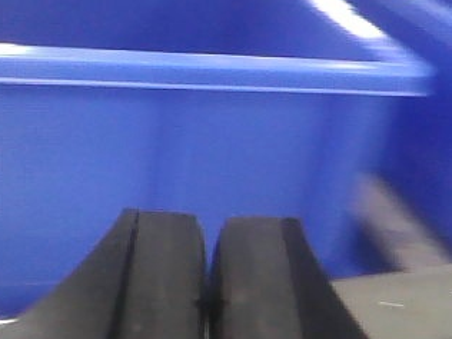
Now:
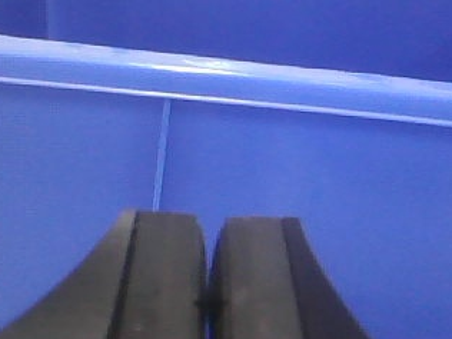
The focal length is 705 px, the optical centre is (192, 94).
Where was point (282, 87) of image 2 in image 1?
out of view
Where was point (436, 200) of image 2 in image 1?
[56, 149]
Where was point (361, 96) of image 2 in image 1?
out of view
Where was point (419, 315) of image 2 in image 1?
[63, 252]
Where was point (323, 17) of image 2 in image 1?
[26, 1]
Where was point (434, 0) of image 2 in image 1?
out of view
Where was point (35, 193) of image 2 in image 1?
out of view
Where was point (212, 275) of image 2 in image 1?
on the gripper
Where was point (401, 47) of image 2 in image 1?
[103, 26]
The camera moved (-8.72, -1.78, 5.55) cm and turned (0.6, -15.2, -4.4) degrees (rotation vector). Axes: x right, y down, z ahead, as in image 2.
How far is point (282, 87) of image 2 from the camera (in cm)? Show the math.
In image 1: out of view, so can't triangulate
Estimated depth ≈ 29.1 cm
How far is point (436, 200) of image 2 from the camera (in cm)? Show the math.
In image 1: (56, 149)
Lens distortion: small
Corrected for the turn = (56, 149) rotated by (-0.6, 15.2, 4.4) degrees = (241, 152)
Disparity in x = 241 − 436 = -195 px
Pixels from centre = 241 − 192 = 49 px
Depth = (focal length × move right − pixels from centre × move ahead) ÷ disparity = (705 × (-8.72) − 49 × 5.55) ÷ (-195) = (-6147.6 − 271.95) ÷ (-195) = -6419.55 ÷ (-195) = 32.9 cm
